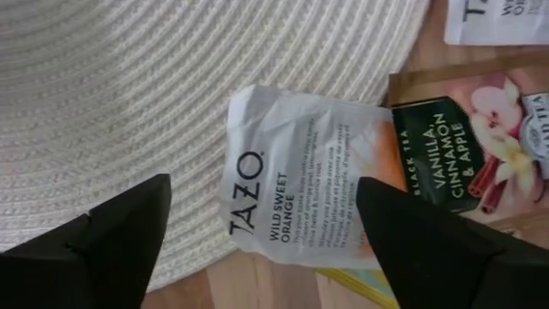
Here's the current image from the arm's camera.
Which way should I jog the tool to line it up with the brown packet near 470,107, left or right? right
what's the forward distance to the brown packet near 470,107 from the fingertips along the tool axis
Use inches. approximately 0.9 in
